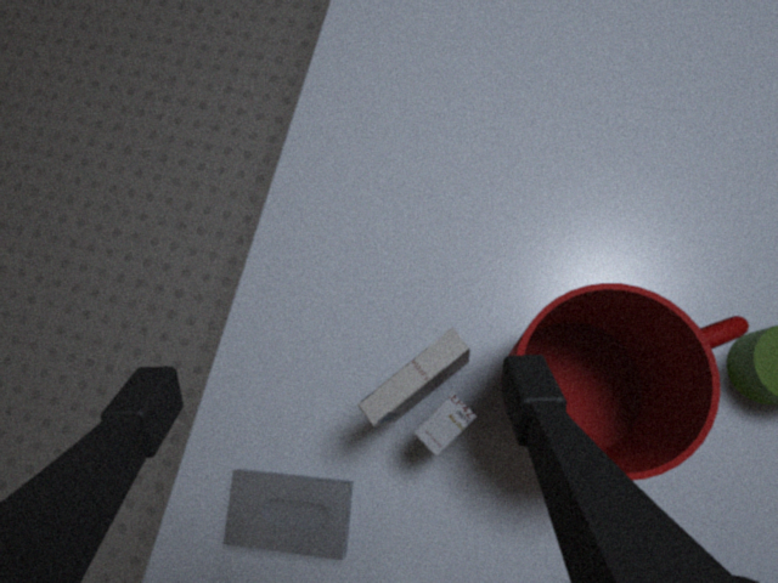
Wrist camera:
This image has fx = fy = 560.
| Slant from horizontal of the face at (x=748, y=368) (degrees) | 90 |
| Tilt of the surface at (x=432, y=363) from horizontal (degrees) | 0 |
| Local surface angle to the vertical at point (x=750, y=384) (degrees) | 0 |
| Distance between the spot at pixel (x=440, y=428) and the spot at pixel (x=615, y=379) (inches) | 5 |
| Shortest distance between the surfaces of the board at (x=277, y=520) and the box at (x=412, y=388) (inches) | 2 |
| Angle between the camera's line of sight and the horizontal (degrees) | 76 |
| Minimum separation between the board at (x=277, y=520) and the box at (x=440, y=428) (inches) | 2 |
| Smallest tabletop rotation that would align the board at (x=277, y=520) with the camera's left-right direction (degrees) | 5 |
